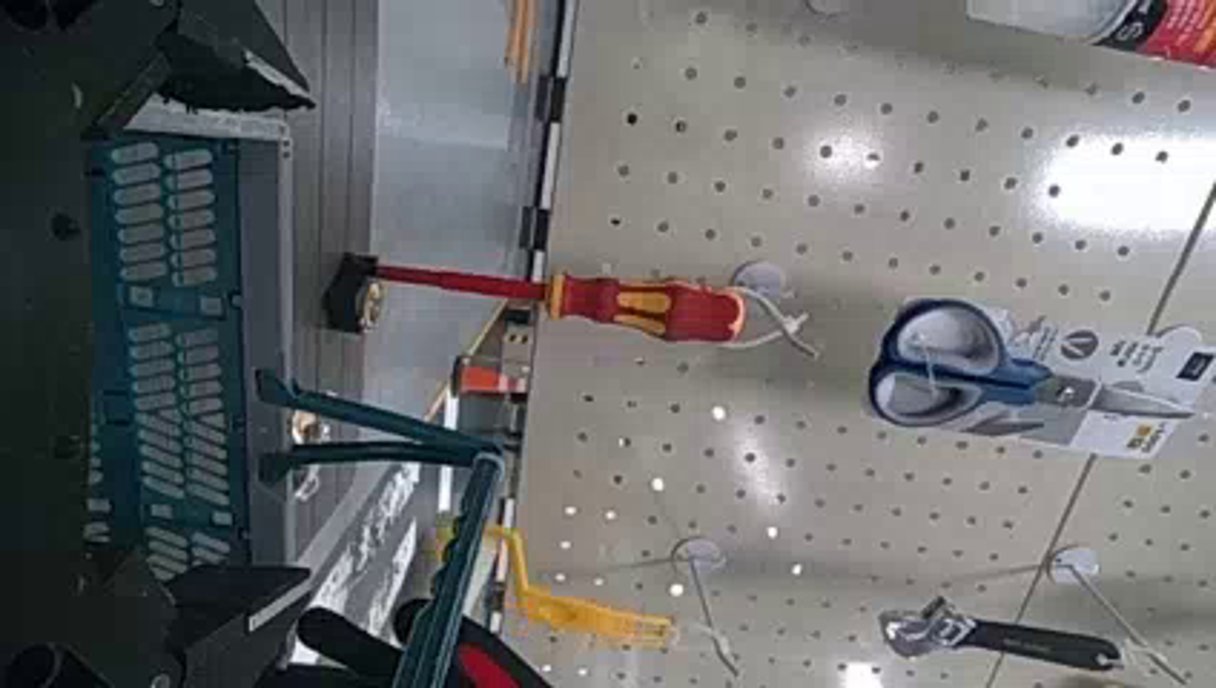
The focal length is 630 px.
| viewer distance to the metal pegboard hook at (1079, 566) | 462 mm. |
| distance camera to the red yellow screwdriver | 318 mm. |
